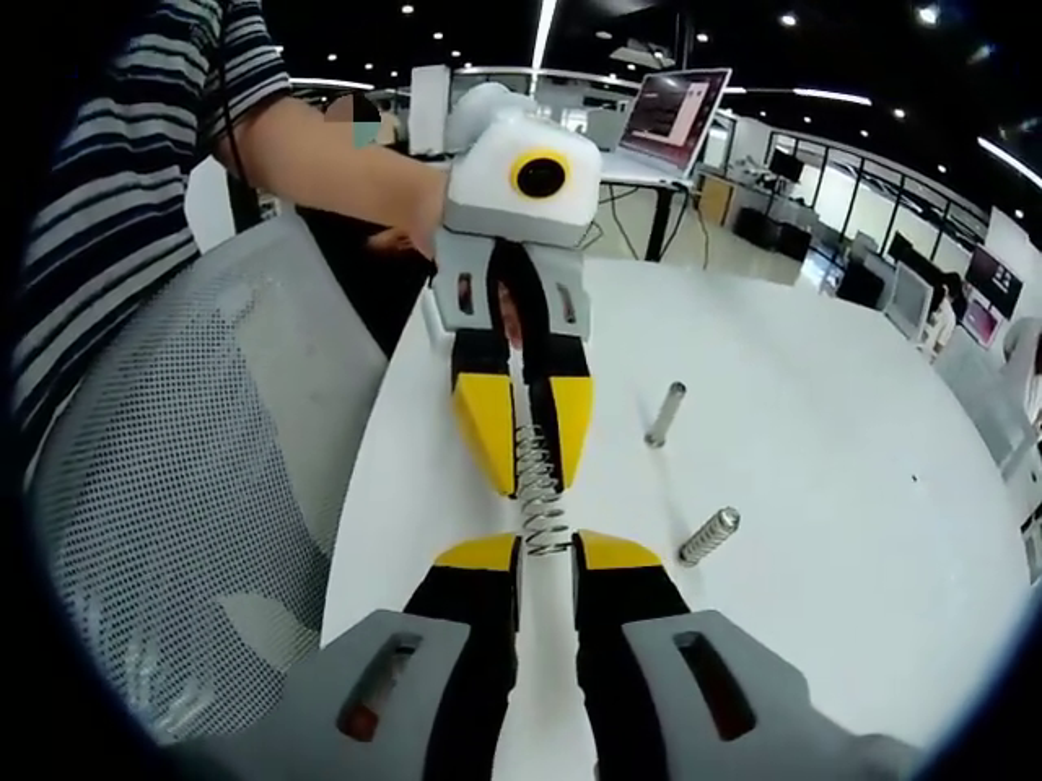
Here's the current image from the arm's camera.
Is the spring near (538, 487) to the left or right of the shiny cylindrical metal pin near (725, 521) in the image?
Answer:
left
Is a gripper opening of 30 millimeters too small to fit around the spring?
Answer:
no
